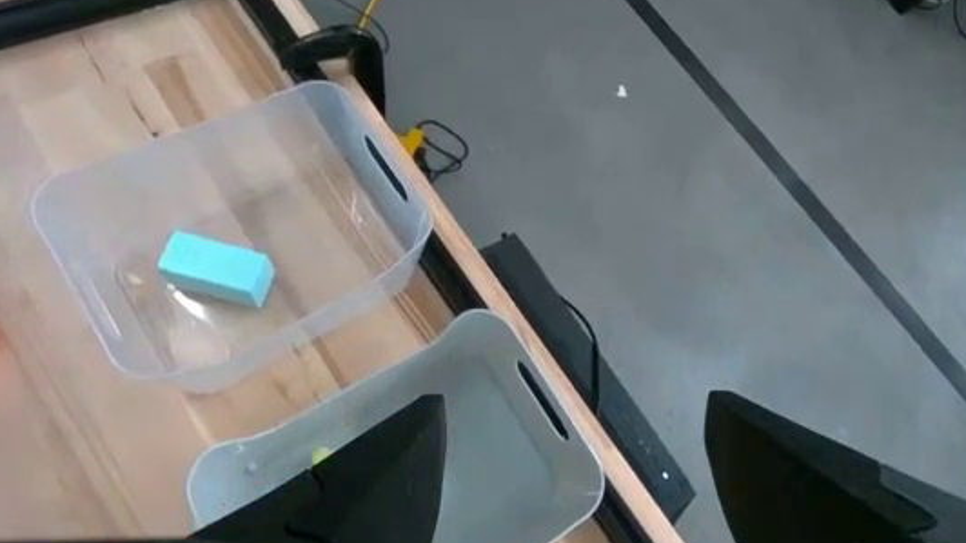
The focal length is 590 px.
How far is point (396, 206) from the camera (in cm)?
42.5
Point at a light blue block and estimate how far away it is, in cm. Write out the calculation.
Location: (207, 267)
Edge pixels: (209, 294), (222, 243)
Apparent size = √((222 − 209)² + (294 − 243)²) = 53 px
True size ≈ 3.5 cm
Depth = focal length × true size / apparent size = 590 × 3.5 / 53 = 39.0 cm
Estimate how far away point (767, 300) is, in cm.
158.9
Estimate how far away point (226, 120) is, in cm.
41.7
